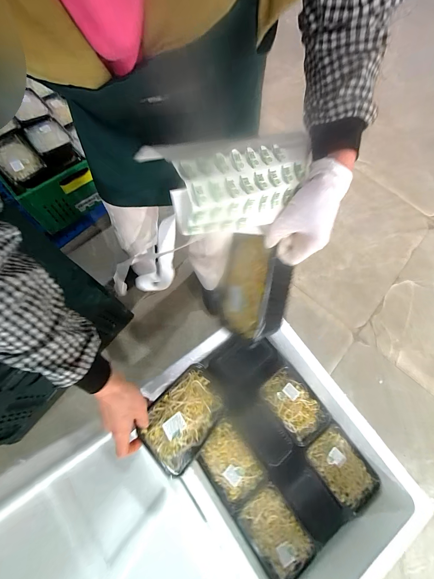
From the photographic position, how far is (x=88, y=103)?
48.8 cm

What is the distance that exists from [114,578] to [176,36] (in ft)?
2.077

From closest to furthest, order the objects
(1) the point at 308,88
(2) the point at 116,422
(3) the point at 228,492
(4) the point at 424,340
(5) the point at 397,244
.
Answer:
(1) the point at 308,88 → (2) the point at 116,422 → (3) the point at 228,492 → (4) the point at 424,340 → (5) the point at 397,244

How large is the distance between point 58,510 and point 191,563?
27.2 cm

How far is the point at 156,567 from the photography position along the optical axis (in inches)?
16.60

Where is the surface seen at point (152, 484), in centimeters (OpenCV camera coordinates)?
(-12.5, 37.8, 50.0)

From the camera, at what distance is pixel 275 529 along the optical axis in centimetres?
62.8

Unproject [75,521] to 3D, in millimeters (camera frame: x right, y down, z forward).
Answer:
(-206, 337, 376)

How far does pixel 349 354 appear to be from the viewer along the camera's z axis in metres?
1.177

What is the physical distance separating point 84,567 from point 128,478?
0.127 metres

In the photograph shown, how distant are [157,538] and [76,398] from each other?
2.728ft

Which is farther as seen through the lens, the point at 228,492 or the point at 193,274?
the point at 193,274

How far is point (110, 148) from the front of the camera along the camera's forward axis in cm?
53.4

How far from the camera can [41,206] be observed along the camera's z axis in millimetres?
920

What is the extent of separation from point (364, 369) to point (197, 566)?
990 mm

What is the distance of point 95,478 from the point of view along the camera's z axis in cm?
43.1

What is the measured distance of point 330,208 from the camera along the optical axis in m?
0.309

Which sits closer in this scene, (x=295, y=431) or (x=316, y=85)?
(x=316, y=85)

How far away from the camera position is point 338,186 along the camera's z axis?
0.971 ft

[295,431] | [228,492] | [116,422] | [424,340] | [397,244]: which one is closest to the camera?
[116,422]

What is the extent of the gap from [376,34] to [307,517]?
0.912m

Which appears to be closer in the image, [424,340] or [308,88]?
[308,88]

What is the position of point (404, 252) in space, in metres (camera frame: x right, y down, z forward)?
(0.961, -0.188, 1.326)
